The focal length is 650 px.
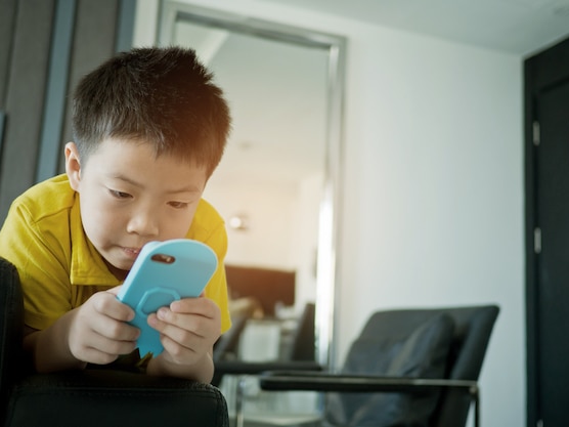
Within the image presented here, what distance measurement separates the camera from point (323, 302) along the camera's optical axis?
3212mm

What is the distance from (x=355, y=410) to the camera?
79.6 inches

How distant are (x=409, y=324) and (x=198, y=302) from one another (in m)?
1.60

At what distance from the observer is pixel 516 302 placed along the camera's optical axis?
3.57 metres

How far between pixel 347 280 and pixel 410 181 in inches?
25.1

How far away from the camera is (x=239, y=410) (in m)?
1.88

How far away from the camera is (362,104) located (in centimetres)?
342

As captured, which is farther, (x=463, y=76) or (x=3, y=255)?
(x=463, y=76)

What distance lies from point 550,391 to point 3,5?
314 cm

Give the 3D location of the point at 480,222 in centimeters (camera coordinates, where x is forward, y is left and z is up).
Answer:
(354, -107, -5)

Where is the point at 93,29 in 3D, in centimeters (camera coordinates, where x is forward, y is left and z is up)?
(274, 80, 77)

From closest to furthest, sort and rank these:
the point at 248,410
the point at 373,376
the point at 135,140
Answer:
the point at 135,140 < the point at 373,376 < the point at 248,410

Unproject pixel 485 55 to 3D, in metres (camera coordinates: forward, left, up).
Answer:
(3.71, -1.15, 0.90)

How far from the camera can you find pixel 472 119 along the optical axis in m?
3.62

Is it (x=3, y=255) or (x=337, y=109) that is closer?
(x=3, y=255)

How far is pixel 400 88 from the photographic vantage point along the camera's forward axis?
3503 mm

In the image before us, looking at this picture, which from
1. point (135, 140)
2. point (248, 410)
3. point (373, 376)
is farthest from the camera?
point (248, 410)

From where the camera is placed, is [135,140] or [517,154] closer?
[135,140]

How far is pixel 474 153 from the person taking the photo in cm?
359

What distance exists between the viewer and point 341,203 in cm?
327

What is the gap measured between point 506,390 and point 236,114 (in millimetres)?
2037

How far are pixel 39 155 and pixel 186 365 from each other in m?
2.09

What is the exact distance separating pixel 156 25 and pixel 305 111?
0.87 metres
